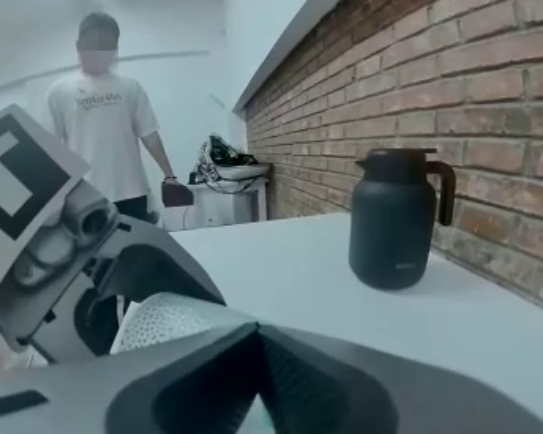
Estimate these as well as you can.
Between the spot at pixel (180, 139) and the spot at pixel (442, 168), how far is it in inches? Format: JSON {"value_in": 96.5}
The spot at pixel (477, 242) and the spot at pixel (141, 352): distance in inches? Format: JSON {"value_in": 20.2}
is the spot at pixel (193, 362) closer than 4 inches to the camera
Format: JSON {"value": true}
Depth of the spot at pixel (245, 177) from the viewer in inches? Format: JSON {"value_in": 63.1}
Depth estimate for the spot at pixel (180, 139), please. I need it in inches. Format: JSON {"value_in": 91.8}
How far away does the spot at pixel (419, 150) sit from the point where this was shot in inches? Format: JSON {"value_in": 12.4}
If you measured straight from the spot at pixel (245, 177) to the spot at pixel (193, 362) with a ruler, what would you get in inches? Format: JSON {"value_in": 61.8}
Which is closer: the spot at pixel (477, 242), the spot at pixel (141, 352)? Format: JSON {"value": "spot at pixel (141, 352)"}
